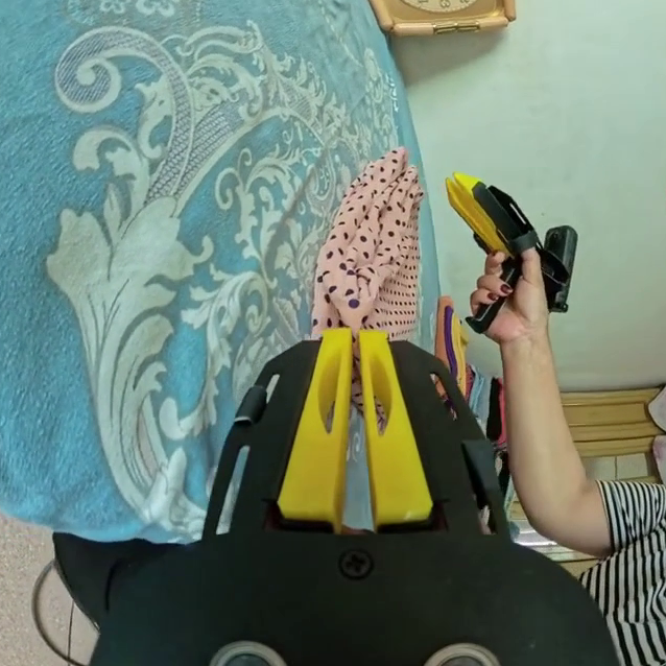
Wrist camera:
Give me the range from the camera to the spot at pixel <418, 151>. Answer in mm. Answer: 788 mm
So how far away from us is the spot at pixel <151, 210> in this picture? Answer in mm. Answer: 112 mm
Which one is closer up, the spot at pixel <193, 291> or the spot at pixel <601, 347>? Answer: The spot at pixel <193, 291>
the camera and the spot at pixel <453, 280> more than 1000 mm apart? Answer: Yes
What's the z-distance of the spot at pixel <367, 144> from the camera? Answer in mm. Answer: 402 mm
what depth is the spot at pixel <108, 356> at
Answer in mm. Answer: 94 mm
